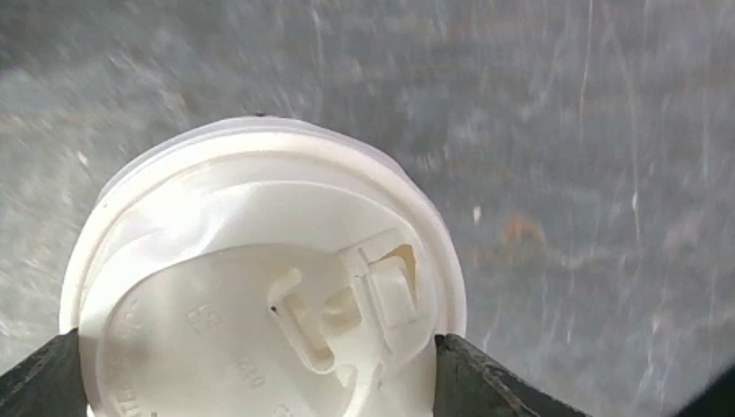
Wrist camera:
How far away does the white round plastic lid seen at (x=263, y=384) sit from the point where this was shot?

14.5 cm.

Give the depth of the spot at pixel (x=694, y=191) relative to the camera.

35.3 cm.

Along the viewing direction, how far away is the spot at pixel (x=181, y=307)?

13.6 cm.

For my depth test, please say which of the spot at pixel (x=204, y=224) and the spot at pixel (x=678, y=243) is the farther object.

The spot at pixel (x=678, y=243).

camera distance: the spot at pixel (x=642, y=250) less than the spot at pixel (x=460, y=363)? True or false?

False.

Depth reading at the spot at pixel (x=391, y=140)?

34.1 cm.

